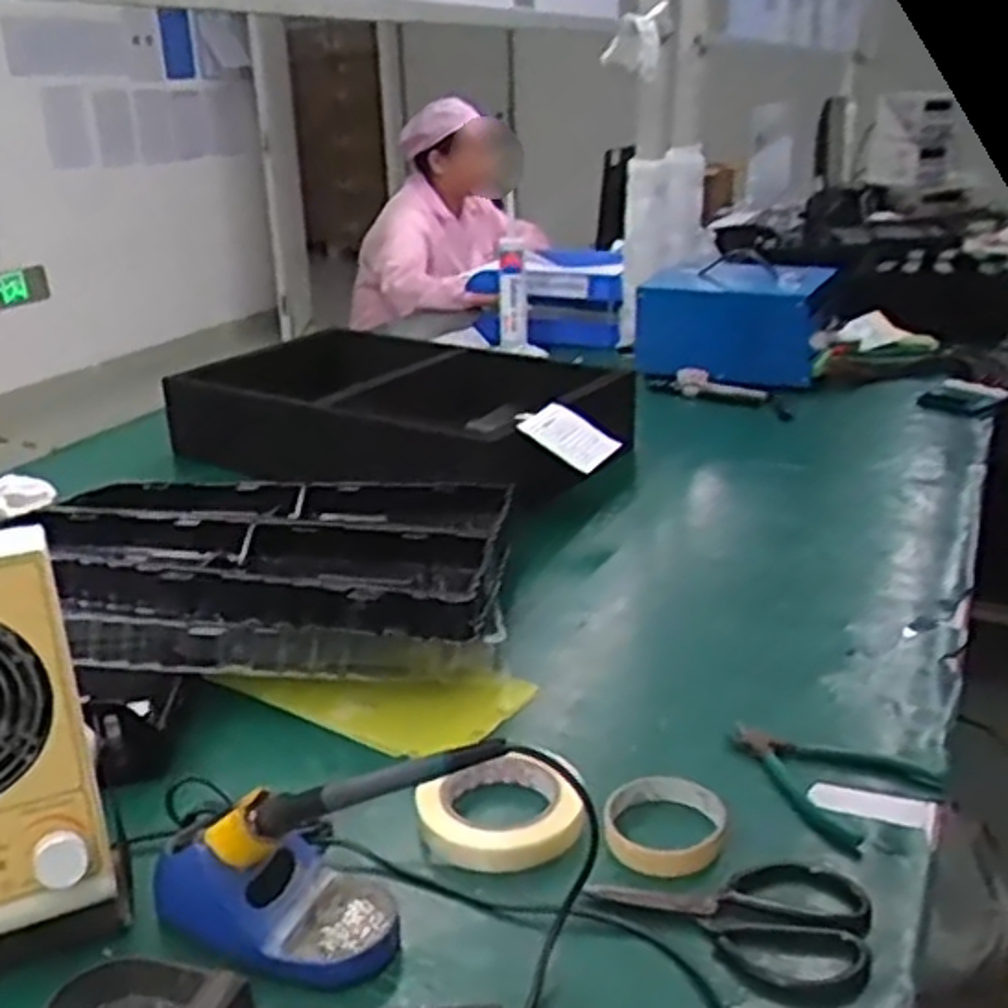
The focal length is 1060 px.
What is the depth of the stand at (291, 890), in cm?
64.4
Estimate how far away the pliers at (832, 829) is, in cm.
79.6
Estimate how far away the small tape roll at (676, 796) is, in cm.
72.7
